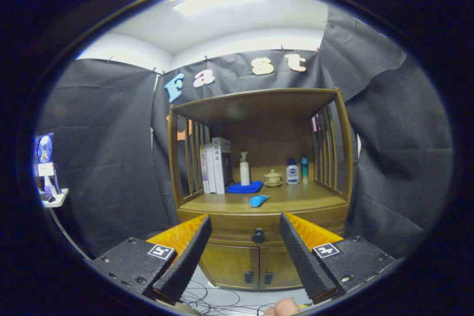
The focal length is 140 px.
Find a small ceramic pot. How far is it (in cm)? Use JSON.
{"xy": [271, 177], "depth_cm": 61.2}
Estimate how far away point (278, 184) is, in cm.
61.3
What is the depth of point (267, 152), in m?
0.682
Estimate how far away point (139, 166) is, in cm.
93.2
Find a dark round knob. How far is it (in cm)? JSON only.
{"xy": [258, 238], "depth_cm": 30.5}
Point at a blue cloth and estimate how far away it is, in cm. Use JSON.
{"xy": [236, 188], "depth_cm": 58.1}
